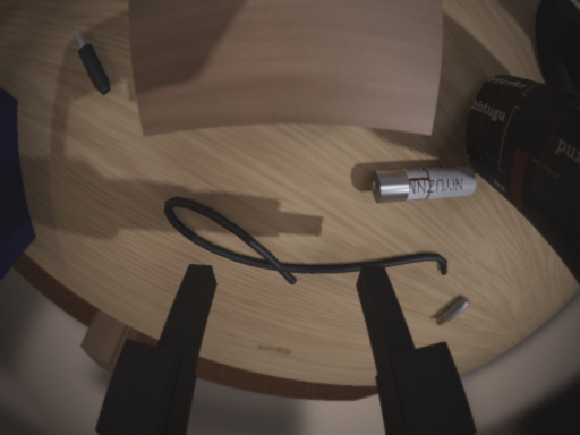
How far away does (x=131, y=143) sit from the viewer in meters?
0.115

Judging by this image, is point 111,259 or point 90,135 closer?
point 90,135

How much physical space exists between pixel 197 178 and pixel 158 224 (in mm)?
57

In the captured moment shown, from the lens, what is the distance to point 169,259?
0.174 m

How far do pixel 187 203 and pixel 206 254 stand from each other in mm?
50

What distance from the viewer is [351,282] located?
0.181 meters

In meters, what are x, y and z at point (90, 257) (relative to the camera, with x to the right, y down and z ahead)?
(-0.225, 0.045, 0.186)

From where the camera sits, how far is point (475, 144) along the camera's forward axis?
0.093 meters

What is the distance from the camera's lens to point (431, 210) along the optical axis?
13.6 centimetres

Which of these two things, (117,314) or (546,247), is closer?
(546,247)

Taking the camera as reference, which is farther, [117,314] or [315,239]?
[117,314]

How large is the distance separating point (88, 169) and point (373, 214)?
0.210 meters

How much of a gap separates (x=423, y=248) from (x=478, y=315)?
22.9 centimetres

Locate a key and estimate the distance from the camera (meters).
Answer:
(280, 350), 0.265 meters

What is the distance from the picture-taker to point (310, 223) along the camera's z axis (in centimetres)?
14.6

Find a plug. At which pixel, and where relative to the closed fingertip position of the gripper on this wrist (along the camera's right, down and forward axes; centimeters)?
(93, 65), offset (-11.1, -11.8, -3.9)

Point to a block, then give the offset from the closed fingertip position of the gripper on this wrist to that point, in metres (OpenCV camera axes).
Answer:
(286, 62), offset (0.001, -0.064, -0.073)

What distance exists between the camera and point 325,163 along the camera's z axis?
0.122 m

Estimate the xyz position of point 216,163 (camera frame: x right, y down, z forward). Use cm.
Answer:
(-4.2, -3.1, 12.4)

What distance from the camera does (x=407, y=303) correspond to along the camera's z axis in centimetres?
20.2

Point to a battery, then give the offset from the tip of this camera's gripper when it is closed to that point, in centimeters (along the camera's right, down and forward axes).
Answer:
(421, 184), offset (7.2, -4.8, -0.7)
